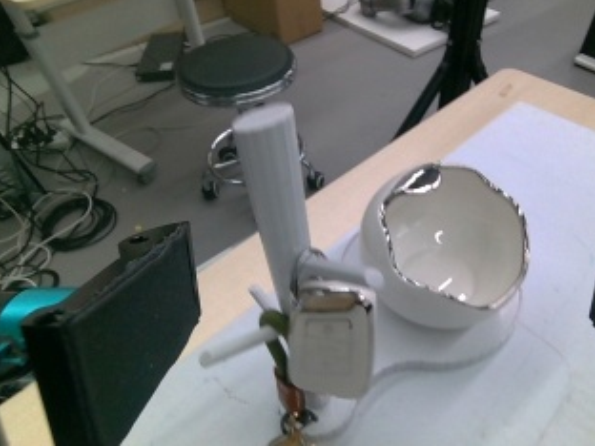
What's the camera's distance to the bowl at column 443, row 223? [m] 0.369 m or so.
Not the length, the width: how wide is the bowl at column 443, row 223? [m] Approximately 0.133 m.
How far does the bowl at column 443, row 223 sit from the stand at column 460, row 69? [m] Around 1.149 m.
